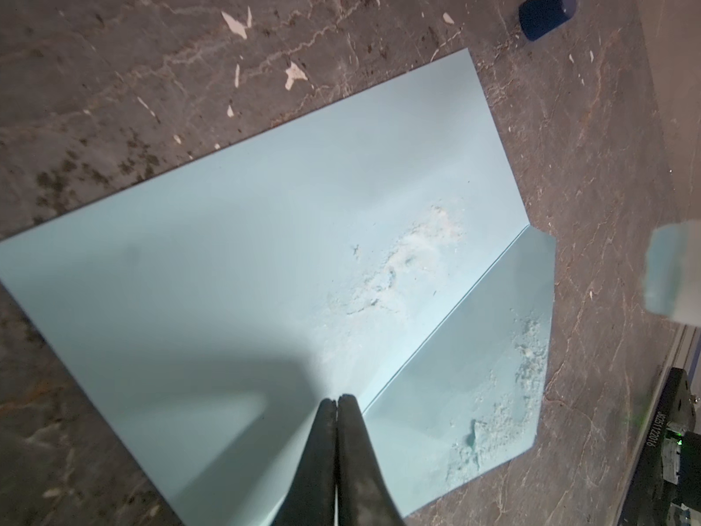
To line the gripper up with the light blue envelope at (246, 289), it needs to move 3.0 centimetres to the left.
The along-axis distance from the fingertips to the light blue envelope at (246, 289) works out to 2.2 centimetres.
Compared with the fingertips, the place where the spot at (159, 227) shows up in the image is higher.
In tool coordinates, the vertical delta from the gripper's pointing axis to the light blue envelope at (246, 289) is 3.2 centimetres up.
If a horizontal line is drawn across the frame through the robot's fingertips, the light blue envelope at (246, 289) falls above it.
